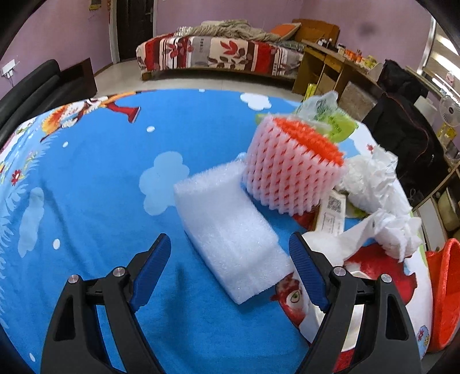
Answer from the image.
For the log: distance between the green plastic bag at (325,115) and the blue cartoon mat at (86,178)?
Approximately 28.3 centimeters

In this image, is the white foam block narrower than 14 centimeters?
Yes

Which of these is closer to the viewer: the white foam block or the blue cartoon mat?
The white foam block

